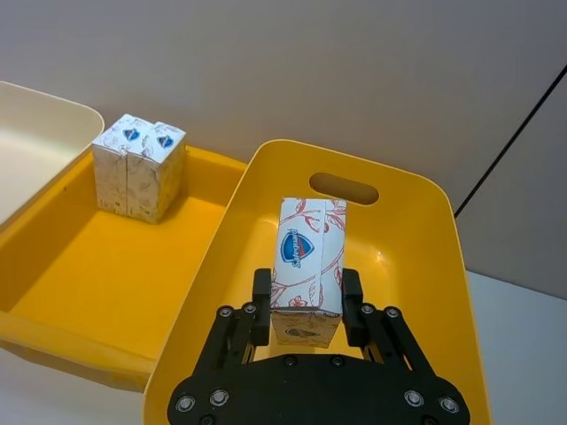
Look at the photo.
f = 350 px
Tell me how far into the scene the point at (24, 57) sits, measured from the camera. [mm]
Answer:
about 391 mm
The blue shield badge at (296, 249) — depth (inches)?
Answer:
about 6.5 in
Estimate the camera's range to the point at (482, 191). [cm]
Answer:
about 36.7 cm
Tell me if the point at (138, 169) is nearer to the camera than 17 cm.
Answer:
no
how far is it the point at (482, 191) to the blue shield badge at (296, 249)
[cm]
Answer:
about 29.0 cm
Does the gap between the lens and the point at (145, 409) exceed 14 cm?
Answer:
yes
